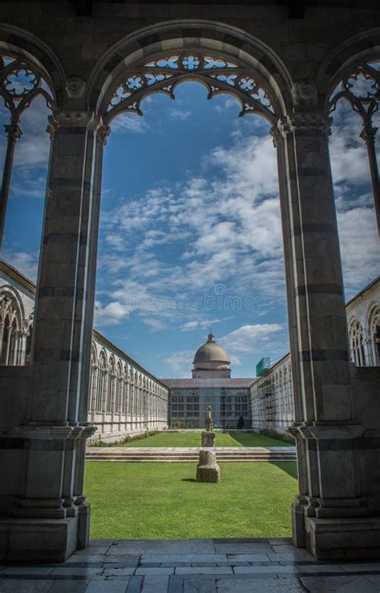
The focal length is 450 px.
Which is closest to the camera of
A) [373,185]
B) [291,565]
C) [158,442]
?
[291,565]

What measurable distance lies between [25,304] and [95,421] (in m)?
11.6

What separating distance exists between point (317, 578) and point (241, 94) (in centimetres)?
777

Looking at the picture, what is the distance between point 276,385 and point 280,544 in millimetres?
43361

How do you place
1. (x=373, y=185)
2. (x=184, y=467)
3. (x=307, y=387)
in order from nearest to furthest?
(x=307, y=387)
(x=373, y=185)
(x=184, y=467)

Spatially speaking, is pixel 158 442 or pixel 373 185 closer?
pixel 373 185

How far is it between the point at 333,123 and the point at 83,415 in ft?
22.3

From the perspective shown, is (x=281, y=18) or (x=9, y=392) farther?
(x=281, y=18)

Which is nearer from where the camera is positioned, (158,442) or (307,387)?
(307,387)

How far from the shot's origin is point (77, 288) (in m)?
6.96

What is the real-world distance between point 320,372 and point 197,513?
15.7 ft

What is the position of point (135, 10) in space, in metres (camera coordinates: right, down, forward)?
(-1.00, -5.20, 8.17)

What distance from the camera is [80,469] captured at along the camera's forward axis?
6.57 meters

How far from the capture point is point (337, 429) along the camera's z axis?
6.32m

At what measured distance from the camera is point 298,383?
6855 millimetres

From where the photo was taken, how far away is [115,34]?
802 centimetres

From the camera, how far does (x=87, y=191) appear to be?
7438 millimetres

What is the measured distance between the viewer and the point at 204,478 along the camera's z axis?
45.8 feet

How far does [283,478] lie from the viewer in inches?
599

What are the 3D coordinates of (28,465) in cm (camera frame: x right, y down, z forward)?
(-226, 236, 628)

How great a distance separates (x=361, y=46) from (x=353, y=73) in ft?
1.41

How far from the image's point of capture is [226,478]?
15.1m

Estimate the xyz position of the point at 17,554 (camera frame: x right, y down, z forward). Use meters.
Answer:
(-2.19, 3.27, 5.71)
